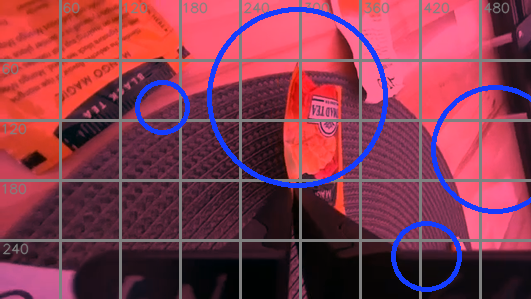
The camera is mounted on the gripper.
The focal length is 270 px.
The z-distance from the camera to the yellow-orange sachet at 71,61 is 3.3 in.
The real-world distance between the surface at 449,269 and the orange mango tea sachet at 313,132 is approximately 3.5 in.
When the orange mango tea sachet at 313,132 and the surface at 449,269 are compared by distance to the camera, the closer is the surface at 449,269.
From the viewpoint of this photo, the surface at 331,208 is 3.2 in away.
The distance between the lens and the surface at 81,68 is 3.3 in.
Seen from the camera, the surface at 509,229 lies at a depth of 13.6 in.
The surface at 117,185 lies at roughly 3.6 in from the camera.
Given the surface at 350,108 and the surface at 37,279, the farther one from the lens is the surface at 350,108.
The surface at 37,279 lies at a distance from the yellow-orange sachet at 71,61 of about 2.5 in.
